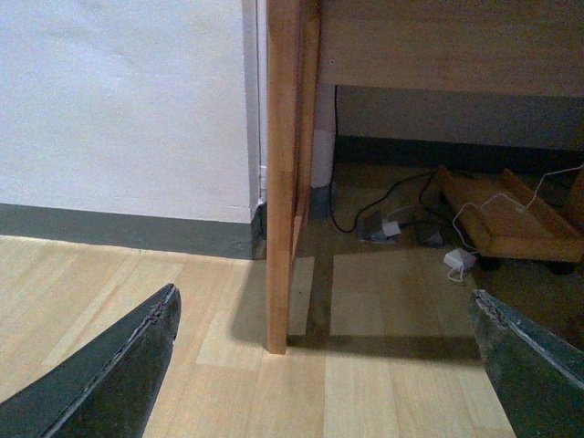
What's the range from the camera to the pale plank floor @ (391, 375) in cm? 65.6 cm
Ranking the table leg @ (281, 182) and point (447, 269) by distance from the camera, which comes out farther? Point (447, 269)
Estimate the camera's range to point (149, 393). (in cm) 8.5 cm
